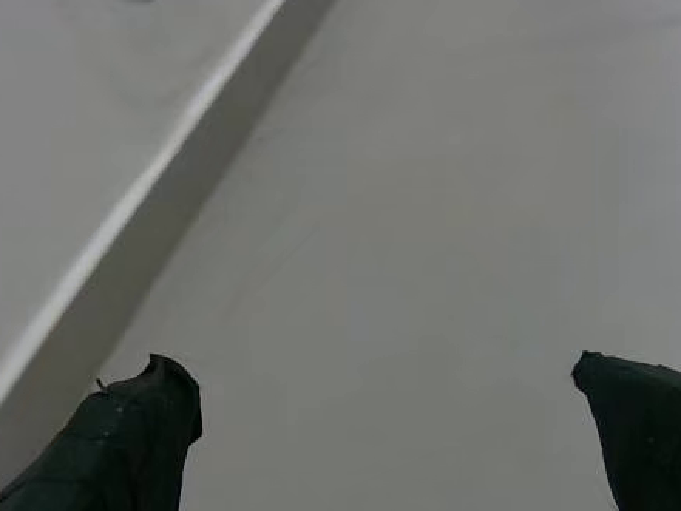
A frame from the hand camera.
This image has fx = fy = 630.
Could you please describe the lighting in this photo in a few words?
Dim, flat and greyish.
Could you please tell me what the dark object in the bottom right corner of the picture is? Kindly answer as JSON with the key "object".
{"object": "gripper finger"}
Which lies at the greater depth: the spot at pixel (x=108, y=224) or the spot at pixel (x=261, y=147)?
the spot at pixel (x=261, y=147)
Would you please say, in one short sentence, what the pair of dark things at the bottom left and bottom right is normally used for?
They are normally used for grasping and holding objects.
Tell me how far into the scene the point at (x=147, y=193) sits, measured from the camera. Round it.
about 26 inches
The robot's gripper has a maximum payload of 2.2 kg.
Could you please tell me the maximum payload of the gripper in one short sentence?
The gripper's maximum payload is 2.2 kg.
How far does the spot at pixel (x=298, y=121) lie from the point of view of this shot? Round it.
about 30 inches
